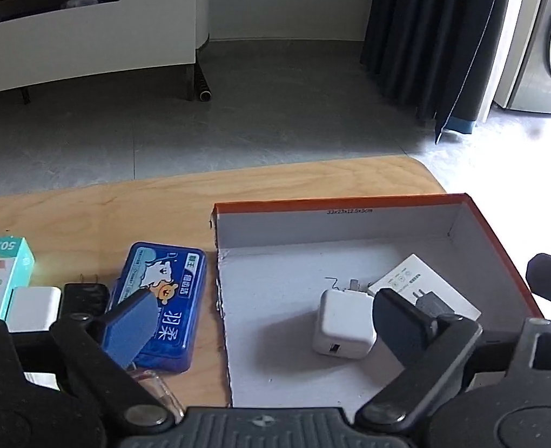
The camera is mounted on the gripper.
The distance between the lens and the surface at (451,163) is 113.0 cm.
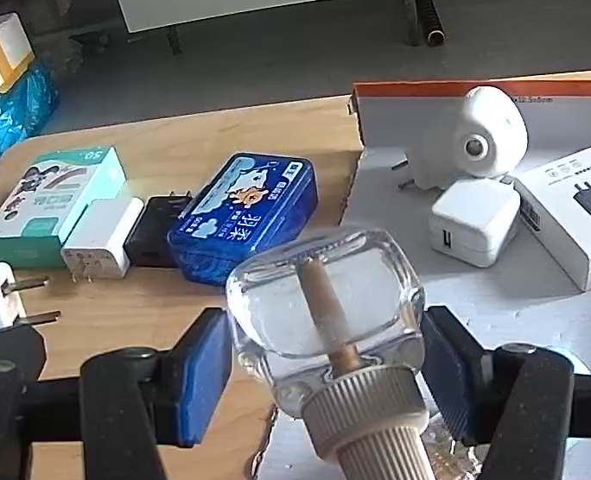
The distance between the lens and the surface at (487,293) is 31.6 cm.
